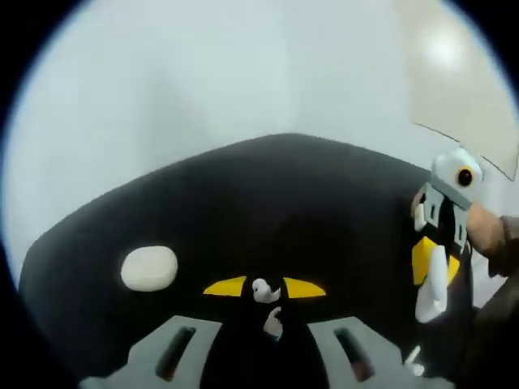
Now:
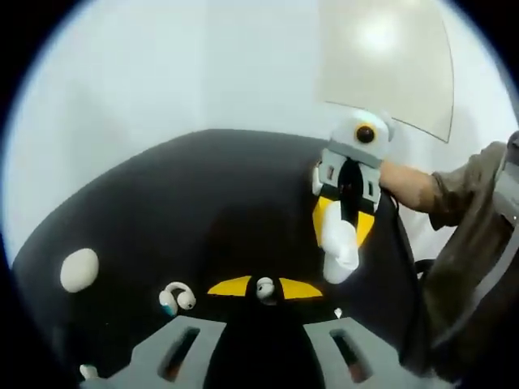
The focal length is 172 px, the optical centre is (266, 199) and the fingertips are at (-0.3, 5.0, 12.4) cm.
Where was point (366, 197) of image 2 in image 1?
[456, 241]
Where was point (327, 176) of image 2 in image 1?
[429, 214]
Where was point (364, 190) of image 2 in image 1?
[455, 234]
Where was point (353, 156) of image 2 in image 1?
[450, 197]
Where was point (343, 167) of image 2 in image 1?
[441, 206]
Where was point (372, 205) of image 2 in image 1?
[459, 250]
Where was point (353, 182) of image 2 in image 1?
[446, 222]
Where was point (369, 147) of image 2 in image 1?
[465, 190]
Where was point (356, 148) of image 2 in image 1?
[455, 189]
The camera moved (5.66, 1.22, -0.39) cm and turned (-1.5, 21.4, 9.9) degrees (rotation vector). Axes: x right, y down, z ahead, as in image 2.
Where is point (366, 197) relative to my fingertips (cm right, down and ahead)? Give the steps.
Same point in image 1: (456, 241)
Lens distortion: too large to triangulate
Depth by eye ≈ 17.1 cm
Right of the camera ≈ 11.2 cm
Down from the camera ≈ -0.3 cm
From the fingertips = (right, down, depth) − fingertips = (11.2, -0.3, 17.1) − (-0.3, 5.0, 12.4) = (11.5, -5.3, 4.7) cm
Between the fingers? no
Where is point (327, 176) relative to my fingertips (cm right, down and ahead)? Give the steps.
Same point in image 1: (429, 214)
Lens distortion: too large to triangulate
Depth by eye ≈ 18.9 cm
Right of the camera ≈ 7.0 cm
Down from the camera ≈ -2.7 cm
From the fingertips = (right, down, depth) − fingertips = (7.0, -2.7, 18.9) − (-0.3, 5.0, 12.4) = (7.3, -7.7, 6.5) cm
Between the fingers? no
